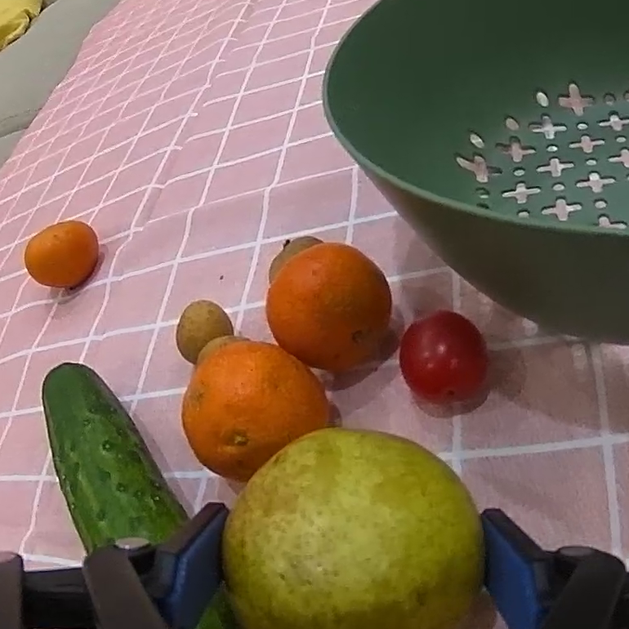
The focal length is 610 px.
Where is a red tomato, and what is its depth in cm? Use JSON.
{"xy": [443, 350], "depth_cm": 18.7}
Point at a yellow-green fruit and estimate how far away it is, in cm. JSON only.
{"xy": [353, 541], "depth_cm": 10.8}
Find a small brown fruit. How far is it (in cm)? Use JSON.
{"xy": [202, 320], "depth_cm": 23.4}
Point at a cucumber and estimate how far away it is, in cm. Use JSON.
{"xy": [117, 493], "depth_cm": 18.6}
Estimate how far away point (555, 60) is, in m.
0.24
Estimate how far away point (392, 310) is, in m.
0.23
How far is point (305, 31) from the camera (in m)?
0.41
